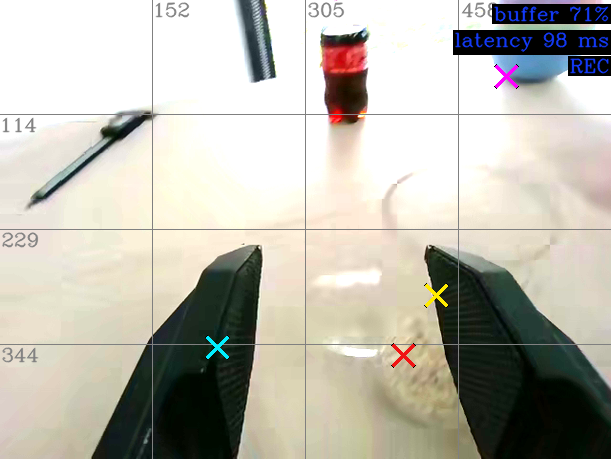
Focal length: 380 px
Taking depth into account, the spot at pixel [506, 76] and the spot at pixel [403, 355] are 19.8 inches apart.
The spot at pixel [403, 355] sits 8.5 inches from the camera.
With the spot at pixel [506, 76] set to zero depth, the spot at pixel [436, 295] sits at -17.4 inches.
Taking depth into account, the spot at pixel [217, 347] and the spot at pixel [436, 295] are 2.5 inches apart.
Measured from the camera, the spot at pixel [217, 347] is 2.4 inches away.
